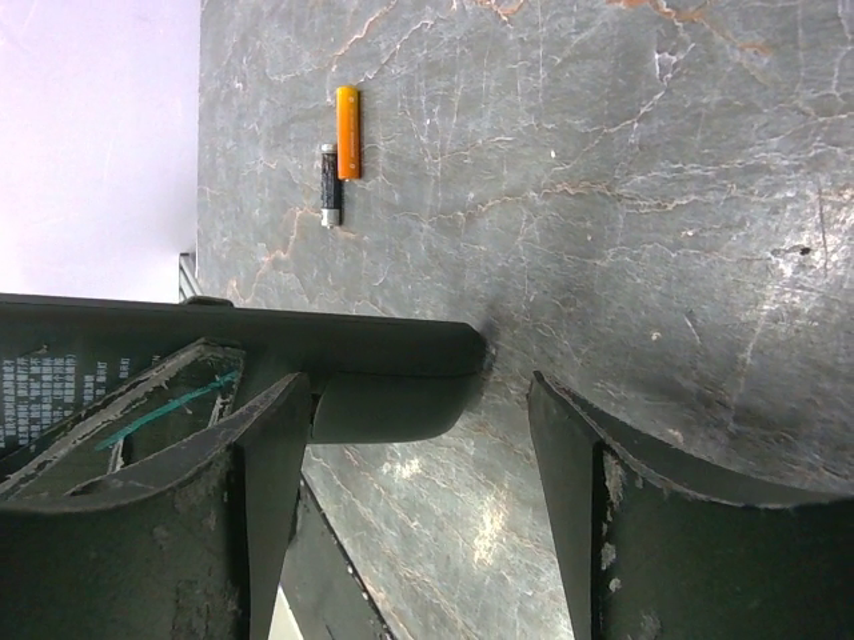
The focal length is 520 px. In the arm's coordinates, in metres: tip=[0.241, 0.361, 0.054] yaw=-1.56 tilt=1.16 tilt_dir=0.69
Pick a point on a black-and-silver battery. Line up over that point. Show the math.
Black-and-silver battery: pixel (330, 186)
Where the gripper would land: (527, 367)
Error right in the picture ≈ -0.131 m
Error up in the picture ≈ 0.077 m
Picture right, in the arm's axes = (cos(yaw), sin(yaw)) = (cos(-1.56), sin(-1.56)) = (0.011, -1.000)
Picture up, in the arm's axes = (-sin(yaw), cos(yaw)) = (1.000, 0.011)
Move = error right × picture right + error up × picture up = -0.131 × (0.011, -1.000) + 0.077 × (1.000, 0.011) = (0.076, 0.132) m
Target = tip + move = (0.241, 0.361) + (0.076, 0.132) = (0.317, 0.493) m
Distance to move = √(0.076² + 0.132²) = 0.152 m
Lined up to begin with (within 0.02 m)? 0.152 ≥ 0.02, so no
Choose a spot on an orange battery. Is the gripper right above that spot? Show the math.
Orange battery: pixel (348, 94)
Where the gripper would land: (527, 367)
Error right in the picture ≈ -0.106 m
Error up in the picture ≈ 0.116 m
Picture right, in the arm's axes = (cos(yaw), sin(yaw)) = (cos(-1.56), sin(-1.56)) = (0.011, -1.000)
Picture up, in the arm's axes = (-sin(yaw), cos(yaw)) = (1.000, 0.011)
Move = error right × picture right + error up × picture up = -0.106 × (0.011, -1.000) + 0.116 × (1.000, 0.011) = (0.115, 0.107) m
Target = tip + move = (0.241, 0.361) + (0.115, 0.107) = (0.356, 0.468) m
Distance to move = √(0.115² + 0.107²) = 0.157 m
Lined up (within 0.02 m)? 0.157 ≥ 0.02, so no
